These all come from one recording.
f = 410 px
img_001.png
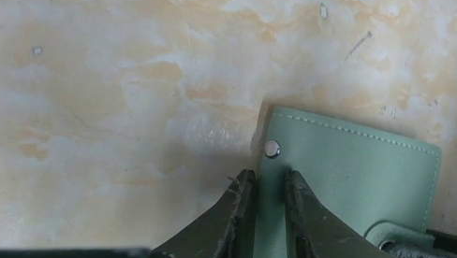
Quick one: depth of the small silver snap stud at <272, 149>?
15 cm
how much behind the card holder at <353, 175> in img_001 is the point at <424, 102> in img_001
3 cm
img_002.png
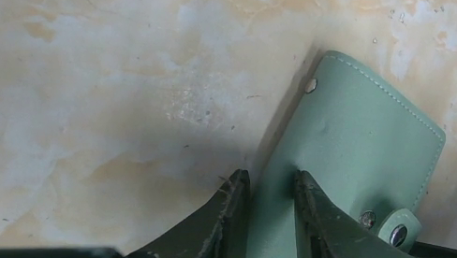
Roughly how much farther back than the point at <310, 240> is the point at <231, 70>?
4 cm
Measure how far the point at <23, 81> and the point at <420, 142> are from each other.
15 cm
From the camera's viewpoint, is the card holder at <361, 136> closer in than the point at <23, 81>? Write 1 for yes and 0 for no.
0
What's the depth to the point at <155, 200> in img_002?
14 cm
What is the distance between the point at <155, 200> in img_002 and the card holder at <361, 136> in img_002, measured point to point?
8 cm
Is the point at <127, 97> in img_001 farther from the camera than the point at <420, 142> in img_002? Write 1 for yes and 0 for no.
0
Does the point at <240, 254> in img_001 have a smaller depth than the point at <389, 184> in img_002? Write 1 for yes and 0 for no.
1
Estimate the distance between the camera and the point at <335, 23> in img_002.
16 cm
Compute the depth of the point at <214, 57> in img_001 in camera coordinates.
14 cm
